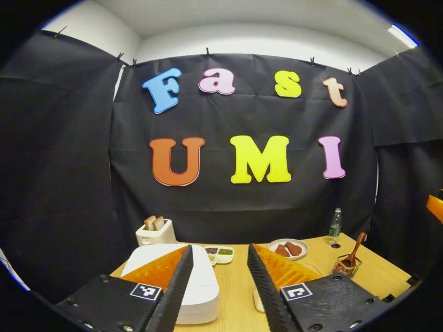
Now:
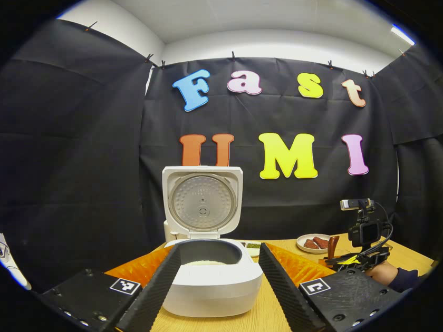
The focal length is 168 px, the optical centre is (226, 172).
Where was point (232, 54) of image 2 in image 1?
[206, 51]
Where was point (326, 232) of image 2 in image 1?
[299, 237]
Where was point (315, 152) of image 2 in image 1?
[289, 155]
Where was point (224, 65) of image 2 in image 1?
[197, 62]
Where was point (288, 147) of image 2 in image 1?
[260, 150]
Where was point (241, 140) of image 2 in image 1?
[211, 144]
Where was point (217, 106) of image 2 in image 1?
[188, 107]
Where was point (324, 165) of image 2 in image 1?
[298, 168]
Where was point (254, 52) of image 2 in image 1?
[231, 48]
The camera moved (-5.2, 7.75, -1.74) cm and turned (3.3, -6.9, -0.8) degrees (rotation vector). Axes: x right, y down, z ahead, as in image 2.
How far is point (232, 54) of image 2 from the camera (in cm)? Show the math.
Match in image 1: (206, 51)
Lens distortion: too large to triangulate
Estimated depth ≈ 90.5 cm
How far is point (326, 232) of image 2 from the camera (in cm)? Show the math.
Match in image 1: (299, 237)
Lens distortion: too large to triangulate
Estimated depth ≈ 78.1 cm
